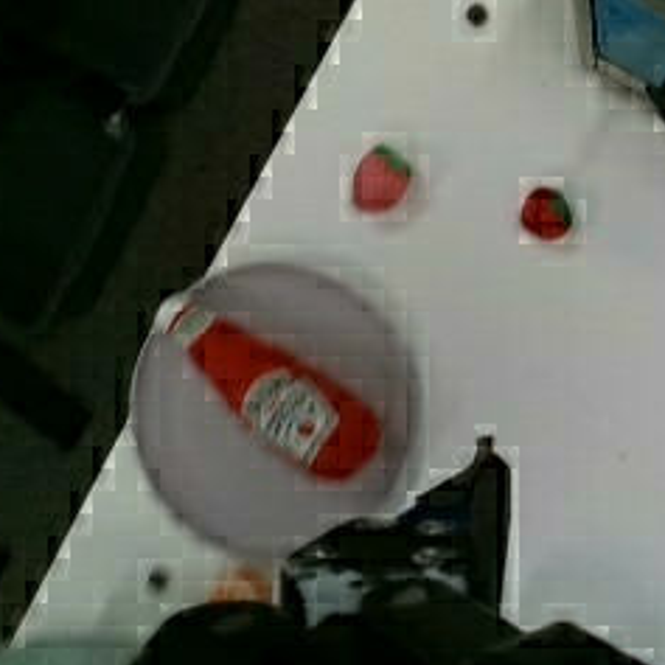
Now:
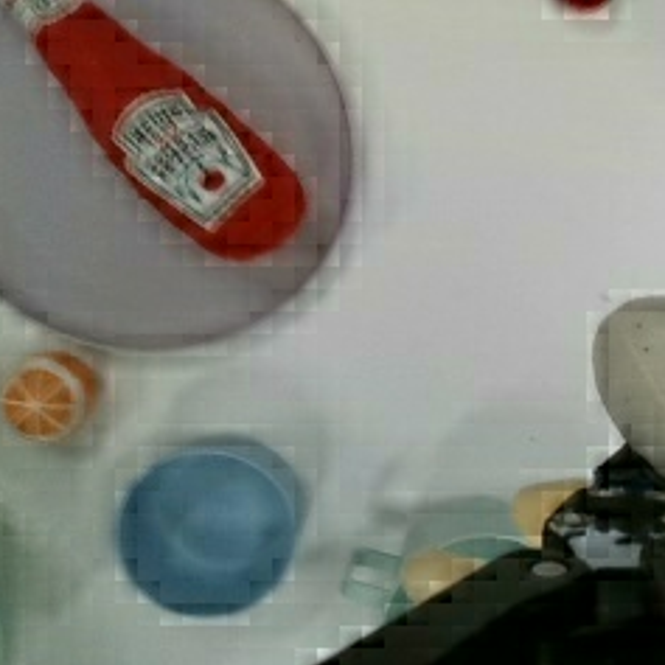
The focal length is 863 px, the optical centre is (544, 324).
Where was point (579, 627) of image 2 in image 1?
on the gripper
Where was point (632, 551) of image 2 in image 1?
on the gripper
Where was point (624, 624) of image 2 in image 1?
on the gripper
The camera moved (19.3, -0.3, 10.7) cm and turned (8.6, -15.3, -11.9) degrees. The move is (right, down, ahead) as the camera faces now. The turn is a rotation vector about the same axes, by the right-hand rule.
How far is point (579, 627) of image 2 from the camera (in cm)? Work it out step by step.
Same point in image 1: it moves with the camera, so can't triangulate
Depth by eye ≈ 10.7 cm
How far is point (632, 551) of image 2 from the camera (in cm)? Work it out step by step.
Same point in image 1: it moves with the camera, so can't triangulate
Depth by eye ≈ 11.8 cm
